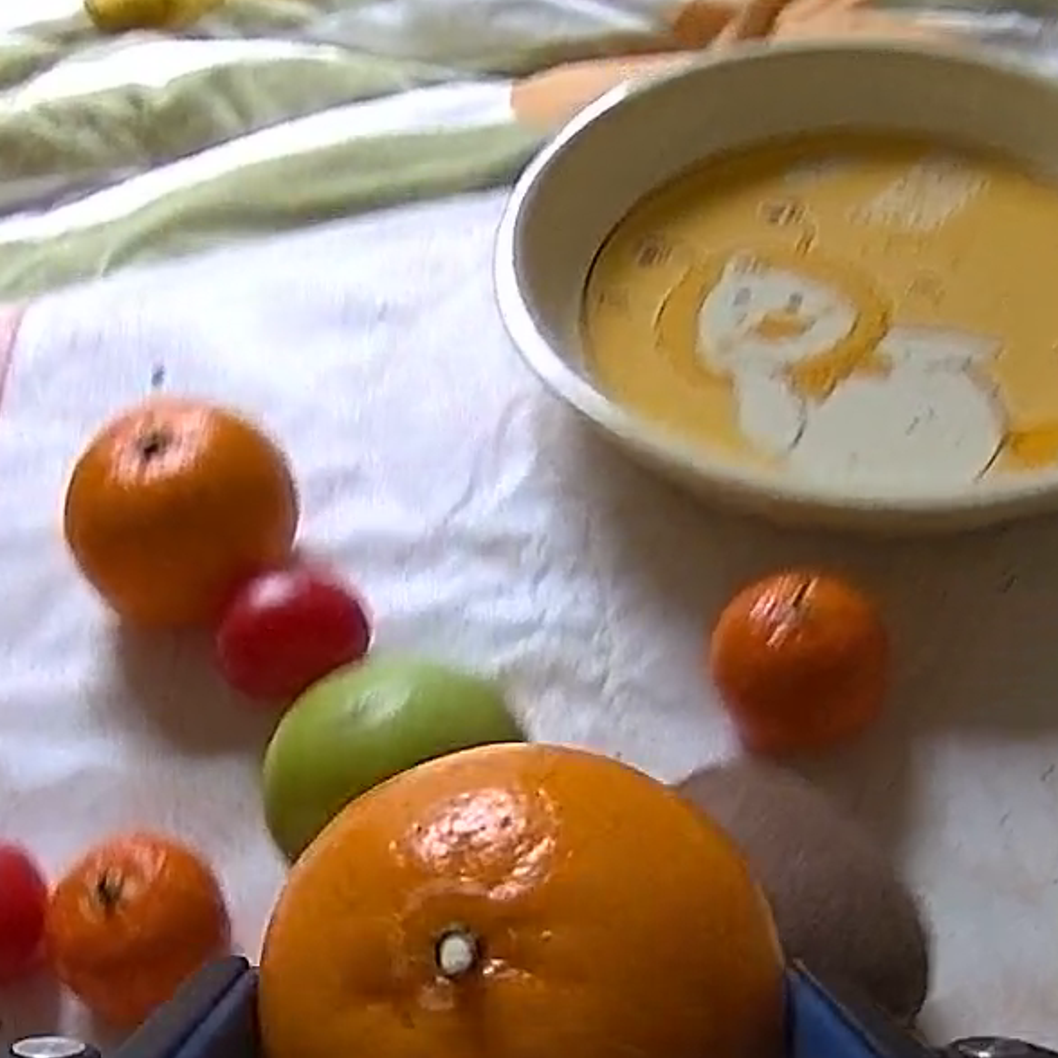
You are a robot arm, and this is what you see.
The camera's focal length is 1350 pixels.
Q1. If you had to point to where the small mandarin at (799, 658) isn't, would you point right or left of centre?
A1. Left

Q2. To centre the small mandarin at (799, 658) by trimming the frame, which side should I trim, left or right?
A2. Left

